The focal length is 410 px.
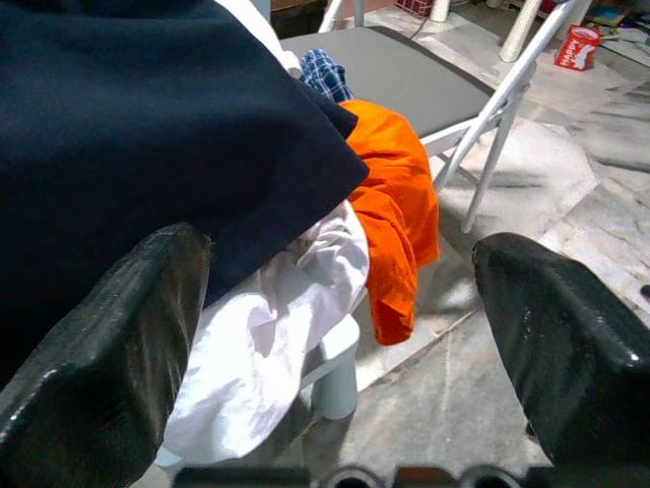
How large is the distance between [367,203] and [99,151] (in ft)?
0.62

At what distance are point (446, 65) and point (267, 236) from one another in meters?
0.75

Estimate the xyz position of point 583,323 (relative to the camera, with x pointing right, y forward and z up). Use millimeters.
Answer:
(39, 63, -13)

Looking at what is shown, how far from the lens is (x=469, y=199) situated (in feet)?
3.66

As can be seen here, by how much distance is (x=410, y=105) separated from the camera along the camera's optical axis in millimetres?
672

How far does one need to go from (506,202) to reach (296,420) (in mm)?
798

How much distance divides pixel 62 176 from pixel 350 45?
0.79 meters

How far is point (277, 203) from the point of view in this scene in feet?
0.65

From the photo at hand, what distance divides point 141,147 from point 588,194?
4.346ft

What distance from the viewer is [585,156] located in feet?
4.21

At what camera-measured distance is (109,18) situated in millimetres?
150

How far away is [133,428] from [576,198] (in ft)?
4.37

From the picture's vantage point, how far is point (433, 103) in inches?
27.14

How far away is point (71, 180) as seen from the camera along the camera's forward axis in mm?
132

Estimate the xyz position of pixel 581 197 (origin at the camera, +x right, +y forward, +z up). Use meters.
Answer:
(0.729, 1.166, 0.118)

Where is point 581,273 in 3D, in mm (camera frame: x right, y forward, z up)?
(44, 71, -6)

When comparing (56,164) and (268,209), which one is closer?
(56,164)

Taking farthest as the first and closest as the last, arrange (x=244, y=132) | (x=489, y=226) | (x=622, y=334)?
(x=489, y=226) → (x=244, y=132) → (x=622, y=334)

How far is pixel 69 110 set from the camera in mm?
133

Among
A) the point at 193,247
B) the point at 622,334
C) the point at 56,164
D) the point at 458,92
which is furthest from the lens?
the point at 458,92

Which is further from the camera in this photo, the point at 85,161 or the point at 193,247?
the point at 85,161

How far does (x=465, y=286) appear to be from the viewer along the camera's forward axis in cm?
95.1

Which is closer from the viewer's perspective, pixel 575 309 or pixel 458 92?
pixel 575 309
